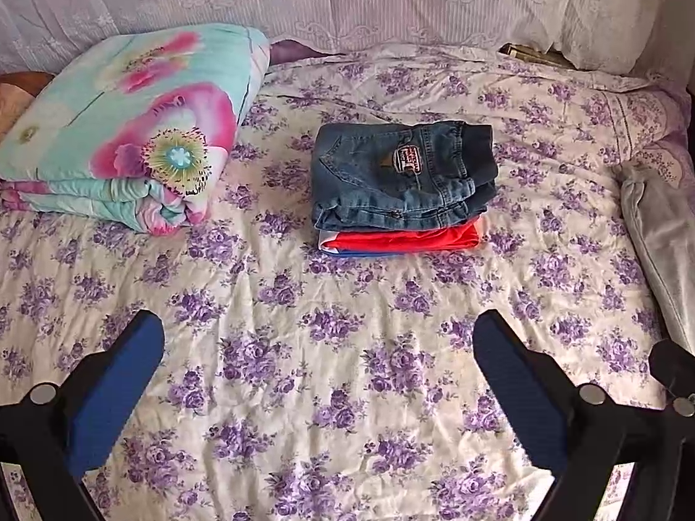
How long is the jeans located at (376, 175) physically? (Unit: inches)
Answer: Approx. 8.7 in.
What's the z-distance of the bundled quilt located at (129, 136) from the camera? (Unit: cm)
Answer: Approx. 45.1 cm.
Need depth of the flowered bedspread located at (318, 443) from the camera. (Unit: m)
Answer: Approx. 0.322 m.
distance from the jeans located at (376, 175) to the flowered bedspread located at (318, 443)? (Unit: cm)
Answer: Approx. 31.4 cm.
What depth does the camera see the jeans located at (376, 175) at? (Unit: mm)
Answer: Approx. 465 mm.
